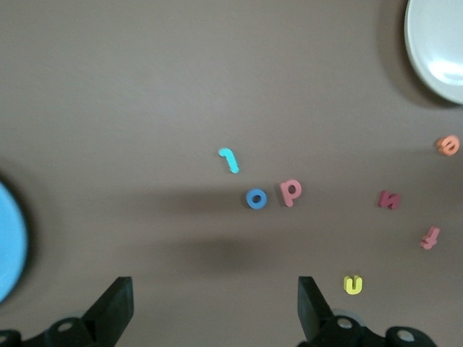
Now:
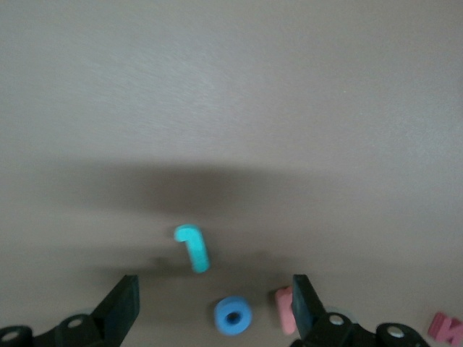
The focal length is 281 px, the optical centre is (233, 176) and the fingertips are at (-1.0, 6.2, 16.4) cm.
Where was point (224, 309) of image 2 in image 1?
[251, 193]
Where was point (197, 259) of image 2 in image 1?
[232, 165]
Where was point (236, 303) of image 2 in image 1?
[258, 190]
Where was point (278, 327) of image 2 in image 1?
[283, 205]
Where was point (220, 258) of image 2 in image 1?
[247, 166]
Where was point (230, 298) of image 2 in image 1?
[253, 189]
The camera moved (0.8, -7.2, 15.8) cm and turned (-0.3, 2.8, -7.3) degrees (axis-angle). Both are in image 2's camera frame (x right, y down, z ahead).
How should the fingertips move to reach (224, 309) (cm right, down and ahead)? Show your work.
Same point in image 1: (251, 193)
Lens distortion: small
Corrected for the turn = (251, 193) rotated by (0.3, -2.8, 7.3) degrees = (235, 193)
Parallax in y = 193 - 309 = -116 px
Pixels from centre = 193 - 176 = 17 px
Depth = (focal length * move down - pixels from centre * move ahead) / parallax = (281 * (-7.2) - 17 * 15.8) / (-116) = (-2023.2 - 268.6) / (-116) = -2291.8 / (-116) = 19.8 cm
Right of the camera = (x - centre x) * depth / focal length = (224 - 233) * 19.8 / 281 = -0.6 cm
Down from the camera = (y - centre y) * depth / focal length = (309 - 176) * 19.8 / 281 = 9.4 cm
Offset = (right, down, depth) - fingertips = (-0.6, 9.4, 19.8) - (-1.0, 6.2, 16.4) = (0.4, 3.2, 3.4) cm
Between the fingers? no
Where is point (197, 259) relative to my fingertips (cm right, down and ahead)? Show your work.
Same point in image 1: (232, 165)
Lens distortion: small
Corrected for the turn = (232, 165) rotated by (0.3, -2.8, 7.3) degrees = (220, 163)
Parallax in y = 163 - 259 = -96 px
Pixels from centre = 163 - 176 = -13 px
Depth = (focal length * move down - pixels from centre * move ahead) / parallax = (281 * (-7.2) - (-13) * 15.8) / (-96) = (-2023.2 - (-205.4)) / (-96) = -1817.8 / (-96) = 18.9 cm
Right of the camera = (x - centre x) * depth / focal length = (197 - 233) * 18.9 / 281 = -2.4 cm
Down from the camera = (y - centre y) * depth / focal length = (259 - 176) * 18.9 / 281 = 5.6 cm
Offset = (right, down, depth) - fingertips = (-2.4, 5.6, 18.9) - (-1.0, 6.2, 16.4) = (-1.4, -0.6, 2.5) cm
Between the fingers? no
